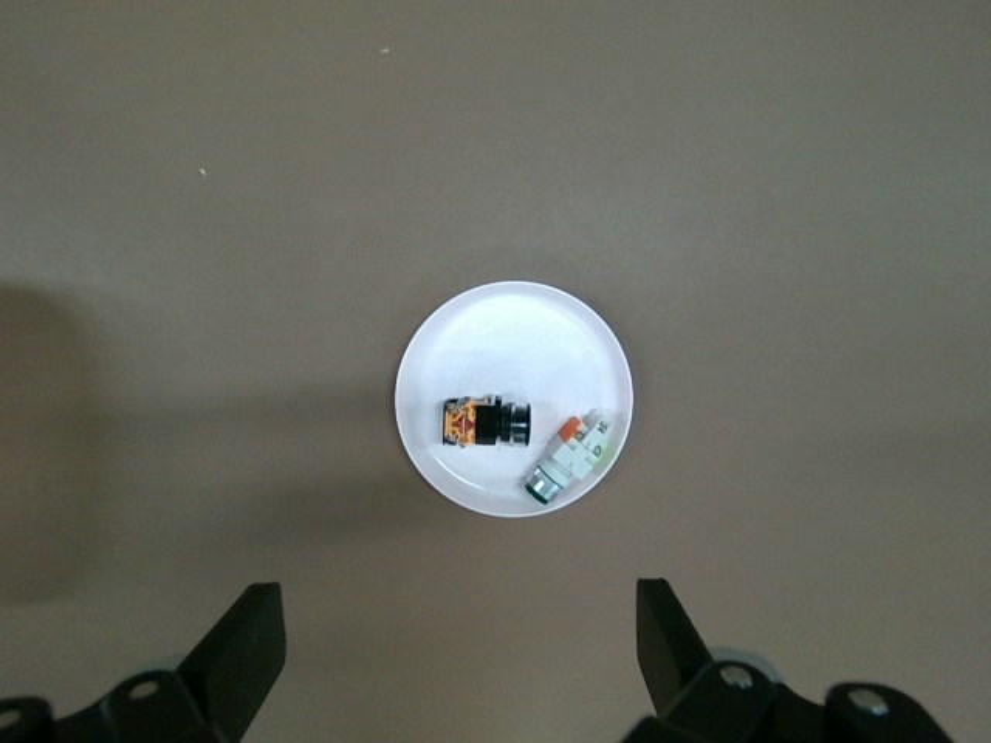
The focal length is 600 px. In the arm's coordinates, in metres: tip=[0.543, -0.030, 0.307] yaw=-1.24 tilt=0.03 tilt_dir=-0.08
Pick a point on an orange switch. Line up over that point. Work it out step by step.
Orange switch: pixel (480, 421)
Spot straight below the gripper: (476, 419)
Offset right in the picture ≈ 0.003 m
Offset up in the picture ≈ -0.002 m
Picture right, in the arm's axes = (cos(yaw), sin(yaw)) = (cos(-1.24), sin(-1.24)) = (0.325, -0.946)
Picture up, in the arm's axes = (-sin(yaw), cos(yaw)) = (0.946, 0.325)
Move = offset right · picture right + offset up · picture up = 0.003 · (0.325, -0.946) + (-0.002) · (0.946, 0.325) = (-0.001, -0.003) m
Goal = tip + move = (0.543, -0.030) + (-0.001, -0.003) = (0.542, -0.033) m
Distance to move = √((-0.001)² + (-0.003)²) = 0.003 m
Already lined up (within 0.02 m)? 0.003 < 0.02, so yes
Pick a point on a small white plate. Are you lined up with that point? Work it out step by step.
Small white plate: pixel (465, 333)
Spot straight below the gripper: (476, 419)
Offset right in the picture ≈ -0.009 m
Offset up in the picture ≈ 0.064 m
Picture right, in the arm's axes = (cos(yaw), sin(yaw)) = (cos(-1.24), sin(-1.24)) = (0.325, -0.946)
Picture up, in the arm's axes = (-sin(yaw), cos(yaw)) = (0.946, 0.325)
Move = offset right · picture right + offset up · picture up = -0.009 · (0.325, -0.946) + 0.064 · (0.946, 0.325) = (0.058, 0.029) m
Goal = tip + move = (0.543, -0.030) + (0.058, 0.029) = (0.601, -0.001) m
Distance to move = √(0.058² + 0.029²) = 0.065 m
Lined up (within 0.02 m)? 0.065 ≥ 0.02, so no
